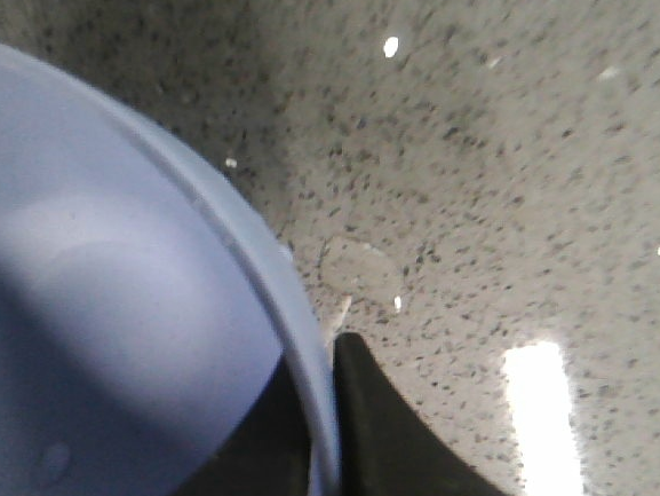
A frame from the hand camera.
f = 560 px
**Question:** How much distance lies between the spot at pixel (213,285) and the spot at pixel (499,441), point to point, in cm? No need to be exact. Reply in plain English.
**Answer:** About 11 cm, straight-line.

**Question:** Where along the depth axis is the spot at pixel (597,119), counting from the camera, in cm? No need to be exact. Reply in plain English.
**Answer:** Around 17 cm.

**Question:** what is distance of the spot at pixel (443,139) to the camera
(Unit: cm) No need to be exact. Reply in plain English.
**Answer:** 17 cm.

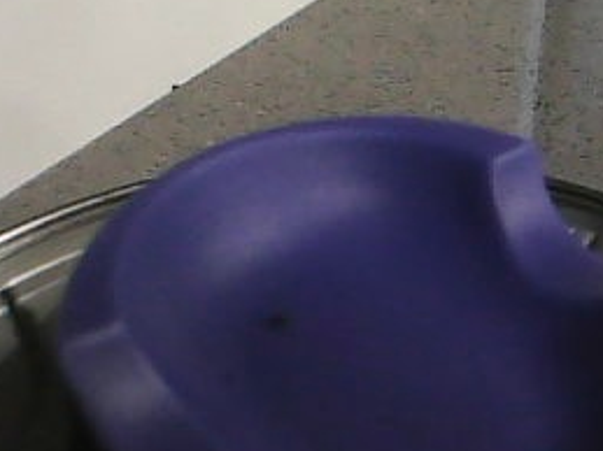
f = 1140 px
**Question:** How much distance lies between the spot at pixel (520,142) and the spot at pixel (587,115), point to point, in cm? No need to be exact. Reply in plain English.
**Answer:** About 38 cm, straight-line.

**Question:** Where along the depth axis is the spot at pixel (520,142), counting from the camera, in cm? No need to be exact. Reply in plain English.
**Answer:** Around 12 cm.

**Question:** what is distance of the spot at pixel (178,129) to the camera
(Unit: cm) No need to be exact. Reply in plain English.
**Answer:** 48 cm.

